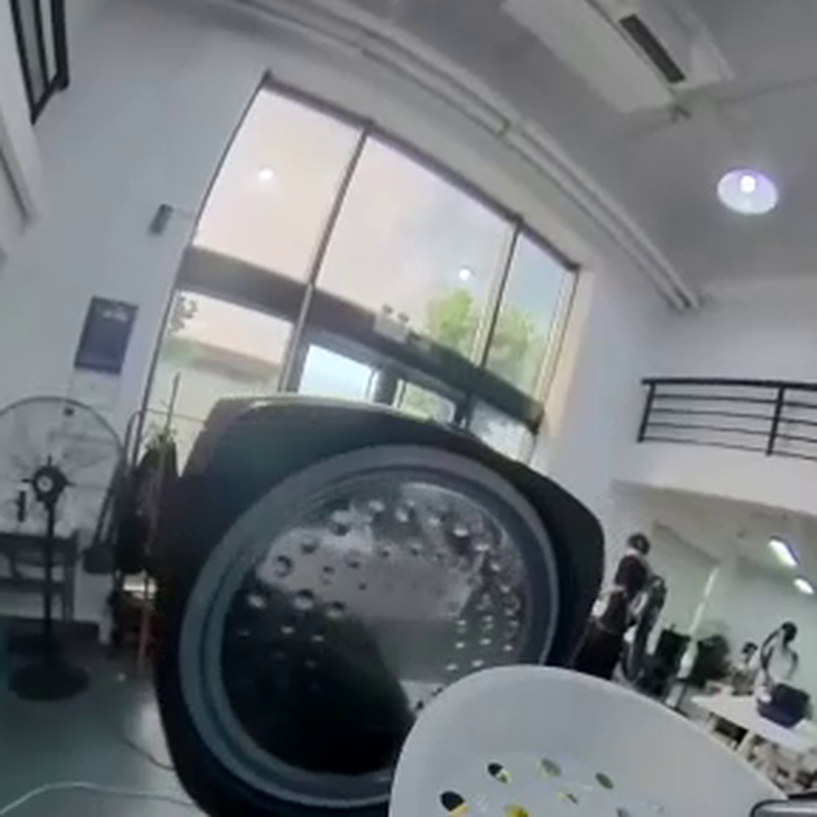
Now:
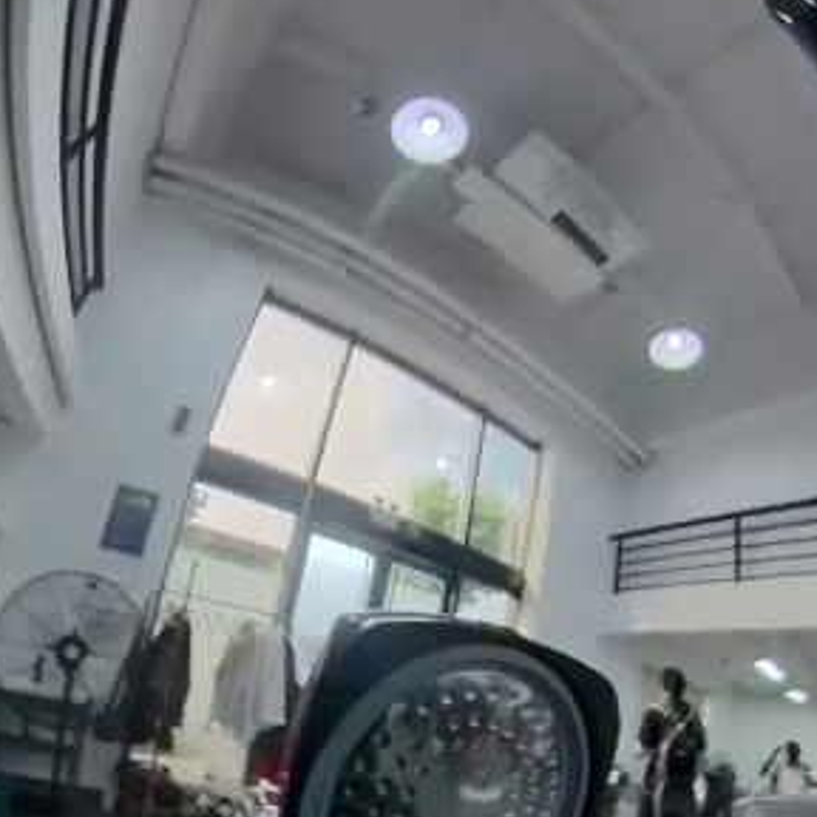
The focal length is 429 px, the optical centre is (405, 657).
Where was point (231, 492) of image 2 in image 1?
[219, 299]
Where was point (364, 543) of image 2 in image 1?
[368, 357]
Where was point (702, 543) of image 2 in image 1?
[740, 406]
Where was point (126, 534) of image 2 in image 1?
[102, 352]
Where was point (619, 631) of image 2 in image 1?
[636, 481]
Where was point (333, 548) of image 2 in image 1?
[333, 362]
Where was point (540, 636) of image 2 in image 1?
[542, 468]
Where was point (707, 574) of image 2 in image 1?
[739, 440]
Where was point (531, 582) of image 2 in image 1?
[551, 417]
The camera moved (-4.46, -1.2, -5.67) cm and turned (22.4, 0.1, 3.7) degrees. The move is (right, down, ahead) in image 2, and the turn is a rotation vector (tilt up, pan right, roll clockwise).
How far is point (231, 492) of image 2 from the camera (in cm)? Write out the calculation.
In image 1: (219, 299)
Lens distortion: too large to triangulate
Depth by eye ≈ 304.3 cm
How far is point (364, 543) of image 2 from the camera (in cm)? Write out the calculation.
In image 1: (368, 357)
Lens distortion: too large to triangulate
Depth by eye ≈ 367.7 cm
